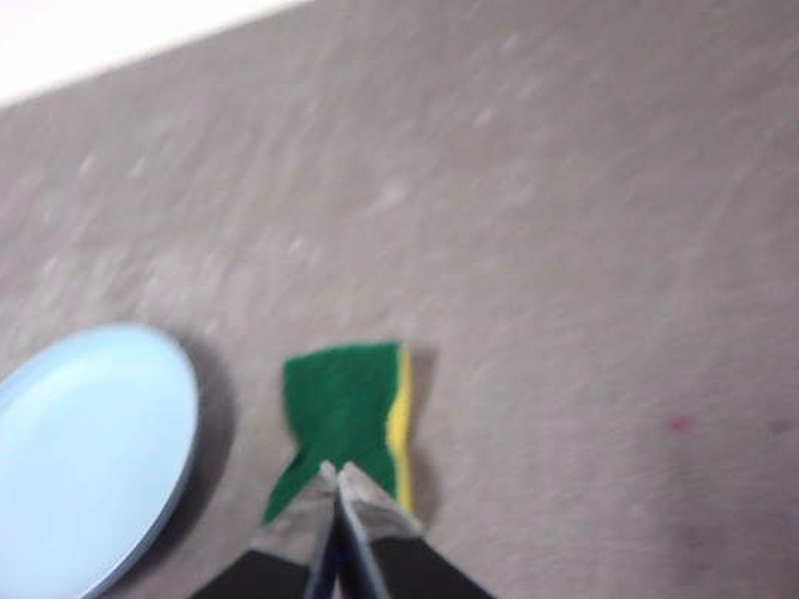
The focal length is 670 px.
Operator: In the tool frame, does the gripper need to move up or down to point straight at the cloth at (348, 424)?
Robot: Down.
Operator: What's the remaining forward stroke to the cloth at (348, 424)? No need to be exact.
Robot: 17 cm.
